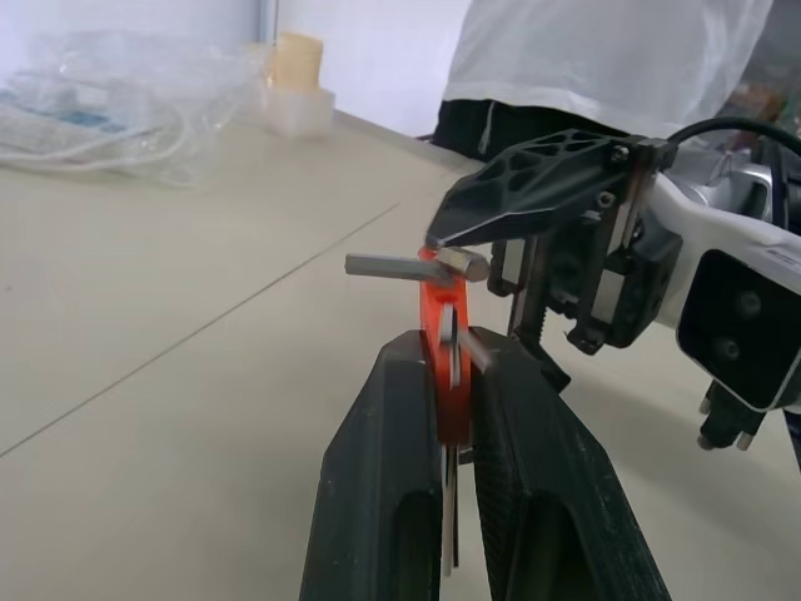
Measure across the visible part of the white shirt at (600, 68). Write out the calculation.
Actual span ≈ 40.1 cm
Opposite edges: (451, 68), (744, 68)
Span in pixels = 744 - 451 = 293 px
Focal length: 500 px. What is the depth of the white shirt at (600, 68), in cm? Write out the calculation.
Depth = focal length * actual span / span in pixels = 500 * 40.1 / 293 = 68.4 cm
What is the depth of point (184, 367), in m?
0.285
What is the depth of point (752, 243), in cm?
15.7
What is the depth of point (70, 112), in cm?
47.2
